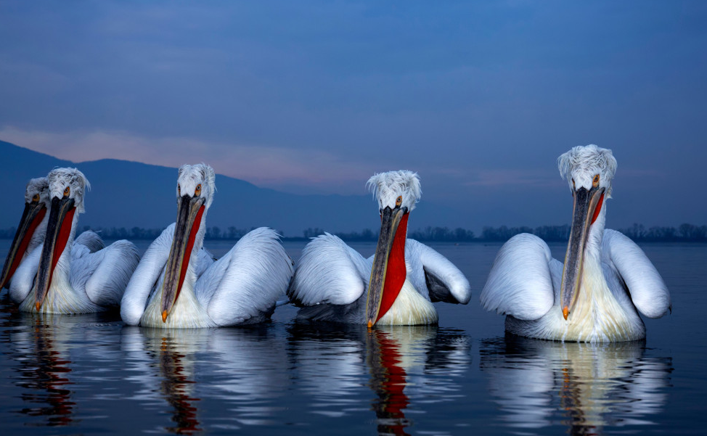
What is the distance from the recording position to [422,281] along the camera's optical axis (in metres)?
7.83

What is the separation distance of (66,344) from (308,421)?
121 inches

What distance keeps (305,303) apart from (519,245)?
6.37ft

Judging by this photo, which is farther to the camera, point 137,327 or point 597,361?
point 137,327

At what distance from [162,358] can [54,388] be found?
108cm

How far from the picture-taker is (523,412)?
12.9 ft

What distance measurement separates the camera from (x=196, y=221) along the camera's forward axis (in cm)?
710

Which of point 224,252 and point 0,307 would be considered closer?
point 0,307

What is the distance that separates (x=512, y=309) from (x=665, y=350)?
3.60 feet

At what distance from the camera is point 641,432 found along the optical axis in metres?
3.61

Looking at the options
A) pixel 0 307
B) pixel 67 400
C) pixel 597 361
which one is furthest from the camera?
pixel 0 307

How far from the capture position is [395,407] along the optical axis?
13.3 feet

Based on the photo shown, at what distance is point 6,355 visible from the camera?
18.6 ft

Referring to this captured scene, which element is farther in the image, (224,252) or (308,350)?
(224,252)

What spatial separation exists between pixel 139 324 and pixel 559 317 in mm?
3442

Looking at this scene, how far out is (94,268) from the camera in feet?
29.6

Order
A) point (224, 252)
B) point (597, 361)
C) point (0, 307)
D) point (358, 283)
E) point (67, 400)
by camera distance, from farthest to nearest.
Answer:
point (224, 252) > point (0, 307) > point (358, 283) > point (597, 361) > point (67, 400)

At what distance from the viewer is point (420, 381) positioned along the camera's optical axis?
475 cm

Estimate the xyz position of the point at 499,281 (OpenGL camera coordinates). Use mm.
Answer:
(1126, -494, -6629)

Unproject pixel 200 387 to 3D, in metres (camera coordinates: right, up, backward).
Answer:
(-0.81, -0.89, -4.52)

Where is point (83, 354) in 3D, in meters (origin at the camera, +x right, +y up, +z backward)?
(-1.80, -0.91, -5.72)

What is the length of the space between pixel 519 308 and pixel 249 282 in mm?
2227

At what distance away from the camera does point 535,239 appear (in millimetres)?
7099
